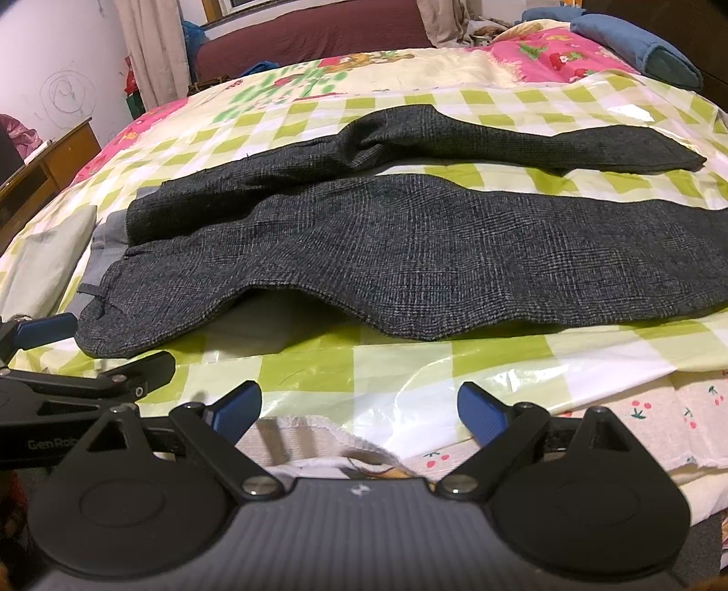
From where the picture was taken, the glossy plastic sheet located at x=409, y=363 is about 18 cm away.
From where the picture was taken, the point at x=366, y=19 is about 153 cm away.
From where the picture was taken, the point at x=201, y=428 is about 7 cm away.
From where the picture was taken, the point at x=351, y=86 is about 63 cm away.
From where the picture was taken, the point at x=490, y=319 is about 18 cm away.
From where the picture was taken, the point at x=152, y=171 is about 49 cm away.
